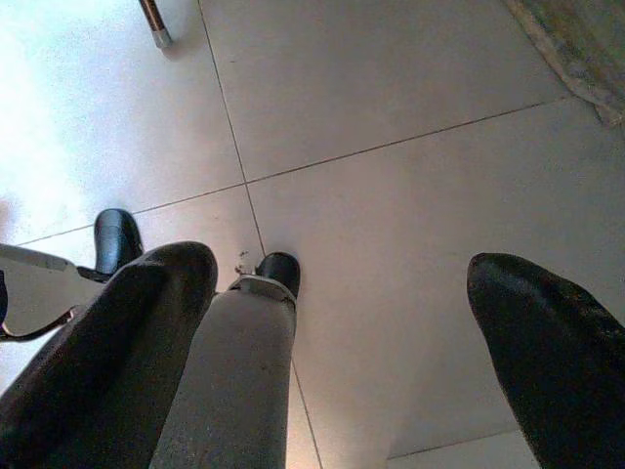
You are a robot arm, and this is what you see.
Operator: From the camera's point of view, which is nearer: pixel (400, 165) or pixel (21, 317)?
Robot: Pixel (21, 317)
Operator: From the camera's point of view, which is nearer: pixel (229, 159) or pixel (194, 322)?
Robot: Pixel (194, 322)
Operator: Distance of pixel (321, 321) relative to pixel (414, 216)?
Robot: Approximately 22.1 centimetres
Operator: What distance separates pixel (303, 52) from the camera?
Robot: Approximately 60.1 centimetres
Operator: How far into the scene is pixel (414, 216), counting from the camera?
Robot: Approximately 61.5 centimetres
Operator: What distance is pixel (321, 321) from the camera at?
Robot: Approximately 63.1 centimetres
Operator: how far between pixel (194, 322) and pixel (229, 159)
Robot: Approximately 54.7 centimetres
